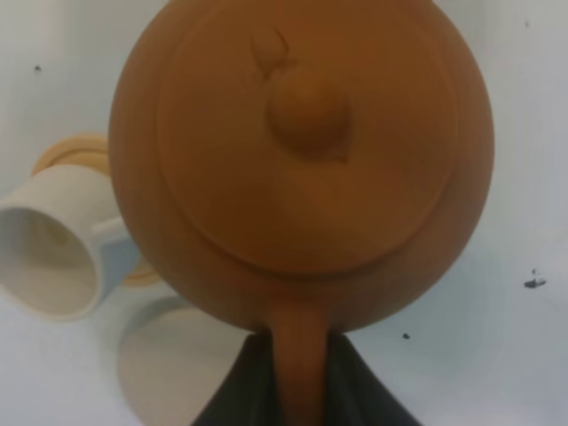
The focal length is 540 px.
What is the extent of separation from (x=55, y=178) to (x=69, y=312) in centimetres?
5.5

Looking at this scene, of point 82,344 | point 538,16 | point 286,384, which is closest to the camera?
point 286,384

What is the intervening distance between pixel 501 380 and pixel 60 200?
0.689 ft

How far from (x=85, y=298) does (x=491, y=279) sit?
0.555 ft

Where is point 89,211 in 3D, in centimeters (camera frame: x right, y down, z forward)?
(-7.6, 0.0, 21.3)

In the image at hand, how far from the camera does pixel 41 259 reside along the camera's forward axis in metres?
0.22

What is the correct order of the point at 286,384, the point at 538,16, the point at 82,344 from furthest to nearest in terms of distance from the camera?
1. the point at 82,344
2. the point at 538,16
3. the point at 286,384

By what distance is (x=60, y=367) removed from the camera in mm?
291

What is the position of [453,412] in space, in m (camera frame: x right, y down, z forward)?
(0.084, 0.099, 0.266)

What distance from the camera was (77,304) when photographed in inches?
8.65

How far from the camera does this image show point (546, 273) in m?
0.23

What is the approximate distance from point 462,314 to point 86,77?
19.2 cm

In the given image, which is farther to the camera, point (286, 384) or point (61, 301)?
point (61, 301)

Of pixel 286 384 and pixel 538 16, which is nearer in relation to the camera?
pixel 286 384

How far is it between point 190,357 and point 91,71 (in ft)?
0.45

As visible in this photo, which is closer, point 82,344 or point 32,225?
point 32,225

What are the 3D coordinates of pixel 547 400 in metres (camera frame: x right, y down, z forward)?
(0.123, 0.088, 0.253)

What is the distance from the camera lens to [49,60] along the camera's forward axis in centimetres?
22.7

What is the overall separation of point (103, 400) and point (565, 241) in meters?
0.24

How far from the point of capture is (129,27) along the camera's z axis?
0.693 ft

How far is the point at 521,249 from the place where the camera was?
0.22 meters

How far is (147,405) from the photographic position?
283 millimetres

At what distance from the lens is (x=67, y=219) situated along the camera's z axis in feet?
0.67
